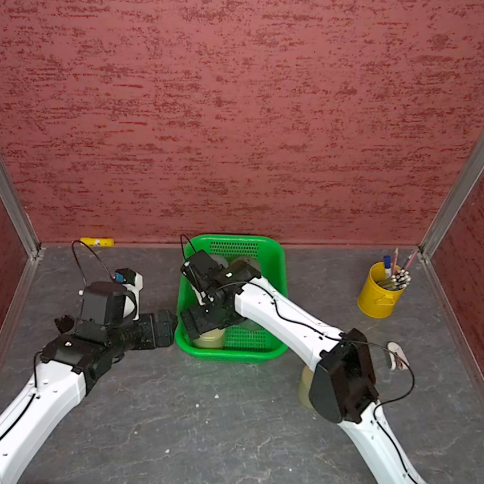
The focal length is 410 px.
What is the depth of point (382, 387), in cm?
95.8
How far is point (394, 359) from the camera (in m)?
0.969
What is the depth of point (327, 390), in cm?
59.6
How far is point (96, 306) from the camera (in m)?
0.616
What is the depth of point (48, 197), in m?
1.139
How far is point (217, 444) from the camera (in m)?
0.870
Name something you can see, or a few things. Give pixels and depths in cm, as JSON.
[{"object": "yellow metal pencil bucket", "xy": [375, 300], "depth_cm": 101.8}, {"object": "bundle of pencils", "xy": [396, 278], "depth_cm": 94.1}]
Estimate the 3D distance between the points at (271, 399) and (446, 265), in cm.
68.2
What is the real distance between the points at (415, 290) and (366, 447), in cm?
64.8
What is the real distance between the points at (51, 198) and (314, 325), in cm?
84.2
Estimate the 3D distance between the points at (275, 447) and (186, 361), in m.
0.280
